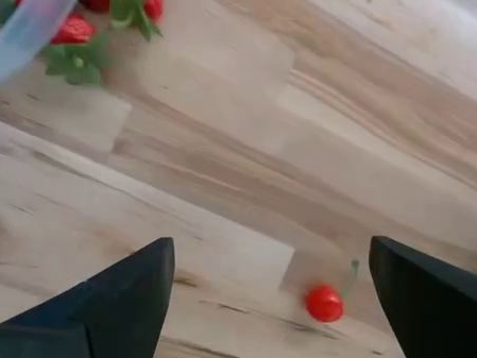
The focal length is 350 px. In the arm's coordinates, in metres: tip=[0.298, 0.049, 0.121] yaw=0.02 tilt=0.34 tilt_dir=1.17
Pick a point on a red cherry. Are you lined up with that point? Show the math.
Red cherry: at (323, 301)
Going straight down, the gripper lands at: (231, 210)
Error right in the image ≈ 0.062 m
Error up in the image ≈ -0.061 m
Image right, in the arm's axes = (cos(yaw), sin(yaw)) = (cos(0.02), sin(0.02)) = (1.000, 0.020)
Image up, in the arm's axes = (-sin(yaw), cos(yaw)) = (-0.020, 1.000)
Move = error right × image right + error up × image up = 0.062 × (1.000, 0.020) + (-0.061) × (-0.020, 1.000) = (0.063, -0.060) m
Target = tip + move = (0.298, 0.049) + (0.063, -0.060) = (0.361, -0.011) m
Distance to move = √(0.063² + (-0.060)²) = 0.087 m
Lined up (within 0.02 m)? 0.087 ≥ 0.02, so no
